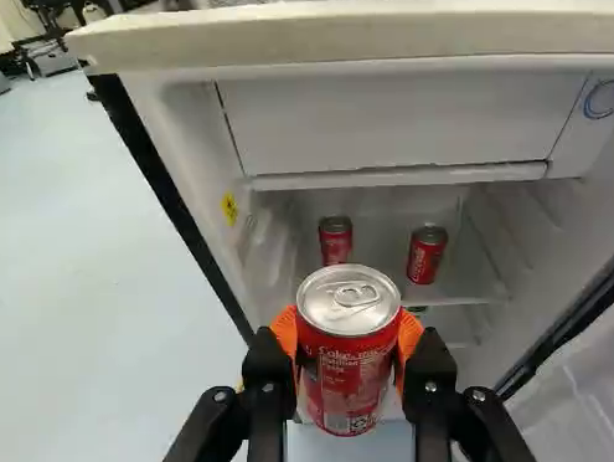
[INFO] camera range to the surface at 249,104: 28.8 centimeters.
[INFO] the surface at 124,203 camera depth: 156.2 centimeters.
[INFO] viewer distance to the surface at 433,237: 45.3 centimeters.
